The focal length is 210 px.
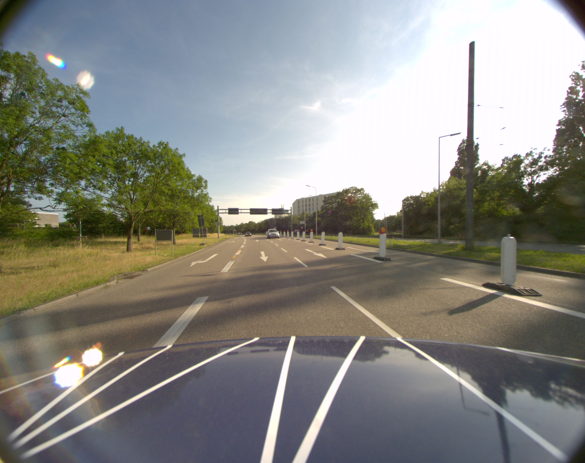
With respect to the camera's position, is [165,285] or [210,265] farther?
[210,265]

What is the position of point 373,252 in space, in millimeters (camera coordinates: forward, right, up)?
(12962, 5053, -1185)

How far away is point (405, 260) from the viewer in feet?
32.2

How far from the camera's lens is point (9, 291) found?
19.2ft

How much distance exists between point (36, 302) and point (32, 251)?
663 inches

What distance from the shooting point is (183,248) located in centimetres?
2077

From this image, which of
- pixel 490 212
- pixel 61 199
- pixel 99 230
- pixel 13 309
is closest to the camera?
pixel 13 309

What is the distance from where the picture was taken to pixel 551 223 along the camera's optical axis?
825 inches

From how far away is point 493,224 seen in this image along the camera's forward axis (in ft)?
78.8

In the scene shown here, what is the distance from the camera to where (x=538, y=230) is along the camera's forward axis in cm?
2126

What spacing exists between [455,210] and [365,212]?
17.7m

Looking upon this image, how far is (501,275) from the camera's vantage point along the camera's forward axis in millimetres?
4535

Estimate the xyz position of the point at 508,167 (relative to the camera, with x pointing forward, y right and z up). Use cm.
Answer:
(2544, 2666, 814)

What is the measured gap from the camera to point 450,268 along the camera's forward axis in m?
7.63

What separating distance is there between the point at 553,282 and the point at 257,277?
8.50 m

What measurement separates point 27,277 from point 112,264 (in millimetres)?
2693

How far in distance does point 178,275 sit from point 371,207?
49.7 meters

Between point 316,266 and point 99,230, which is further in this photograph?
point 99,230

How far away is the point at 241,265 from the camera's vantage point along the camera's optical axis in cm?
1002

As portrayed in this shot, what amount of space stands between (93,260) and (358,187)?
56.3 meters

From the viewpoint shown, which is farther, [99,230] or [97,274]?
[99,230]

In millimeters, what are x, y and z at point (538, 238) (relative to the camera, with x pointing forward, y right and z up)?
(20735, 24709, -512)

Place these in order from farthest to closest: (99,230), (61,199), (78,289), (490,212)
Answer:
(99,230) → (490,212) → (61,199) → (78,289)
